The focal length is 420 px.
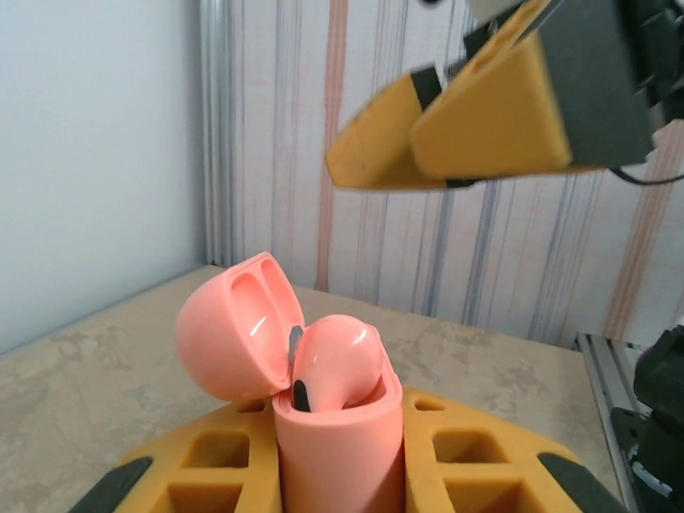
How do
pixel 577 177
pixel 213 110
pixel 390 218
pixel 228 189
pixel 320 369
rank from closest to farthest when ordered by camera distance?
pixel 320 369 → pixel 577 177 → pixel 390 218 → pixel 213 110 → pixel 228 189

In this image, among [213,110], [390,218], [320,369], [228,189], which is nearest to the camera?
[320,369]

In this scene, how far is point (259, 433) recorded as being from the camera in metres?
0.068

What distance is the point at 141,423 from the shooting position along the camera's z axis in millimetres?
435

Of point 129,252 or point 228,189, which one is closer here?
point 129,252

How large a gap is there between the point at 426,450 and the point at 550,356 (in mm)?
648

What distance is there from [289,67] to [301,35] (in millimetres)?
60

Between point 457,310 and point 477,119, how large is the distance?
2.277 feet

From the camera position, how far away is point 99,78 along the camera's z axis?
0.668 metres

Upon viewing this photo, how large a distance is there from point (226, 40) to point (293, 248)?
0.429 metres

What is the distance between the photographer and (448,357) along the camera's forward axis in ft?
1.963

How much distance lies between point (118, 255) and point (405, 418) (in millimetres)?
821

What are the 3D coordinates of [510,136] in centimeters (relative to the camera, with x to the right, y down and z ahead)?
(4.7, -3.2, 11.2)

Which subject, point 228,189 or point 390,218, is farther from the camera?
point 228,189

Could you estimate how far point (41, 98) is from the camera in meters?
0.594

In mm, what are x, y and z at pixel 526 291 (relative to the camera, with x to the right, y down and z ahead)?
(324, 64, 713)

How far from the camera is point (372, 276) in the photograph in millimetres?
818

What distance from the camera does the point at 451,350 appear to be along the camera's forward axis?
0.618 meters

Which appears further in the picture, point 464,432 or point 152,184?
point 152,184

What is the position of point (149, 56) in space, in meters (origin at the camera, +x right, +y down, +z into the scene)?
(-0.340, -0.357, 0.745)

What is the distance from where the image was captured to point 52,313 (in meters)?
0.679

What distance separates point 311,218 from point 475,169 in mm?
726

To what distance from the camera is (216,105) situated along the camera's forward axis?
32.75 inches
